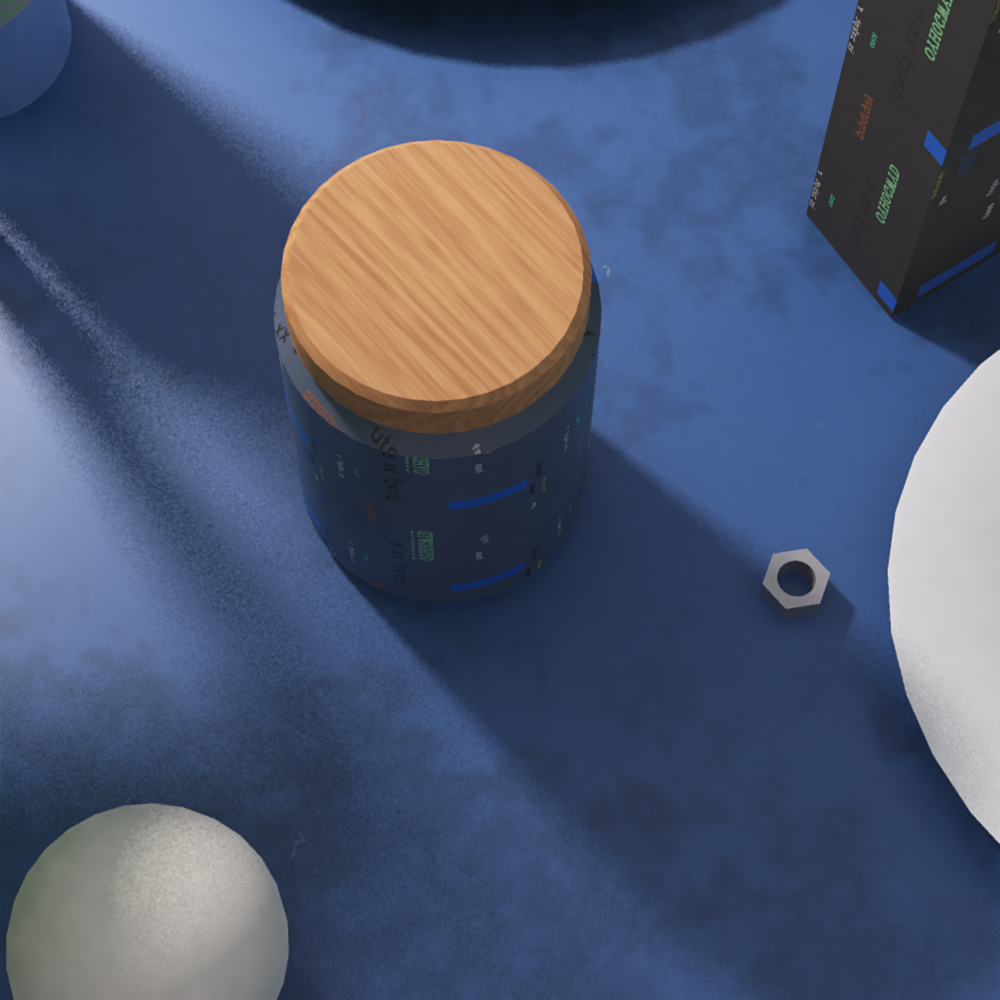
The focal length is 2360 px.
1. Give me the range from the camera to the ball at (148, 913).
around 53.2 cm
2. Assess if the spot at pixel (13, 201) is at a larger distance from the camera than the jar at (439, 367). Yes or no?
yes
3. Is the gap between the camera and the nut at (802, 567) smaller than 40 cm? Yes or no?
no
